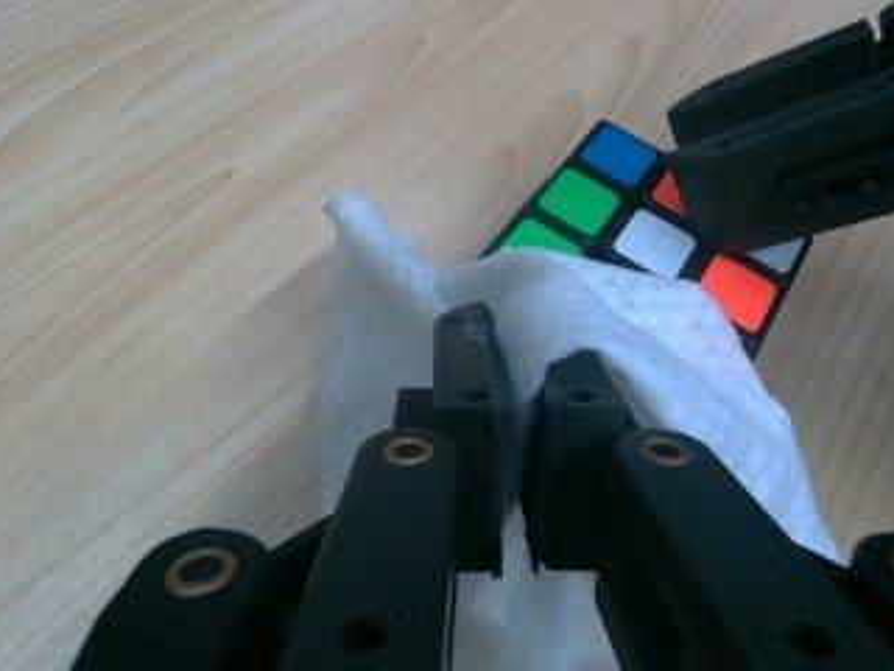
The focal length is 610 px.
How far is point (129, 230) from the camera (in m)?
0.185
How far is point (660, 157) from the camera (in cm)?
13.8
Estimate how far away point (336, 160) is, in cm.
20.6
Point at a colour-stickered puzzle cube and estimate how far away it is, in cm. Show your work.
Location: (607, 213)
Edges: (544, 186), (779, 303)
Apparent span = √((779 − 544)² + (303 − 186)²) = 263 px
True span ≈ 5.5 cm
Depth = focal length × true span ÷ apparent span = 610 × 5.5 ÷ 263 = 12.8 cm
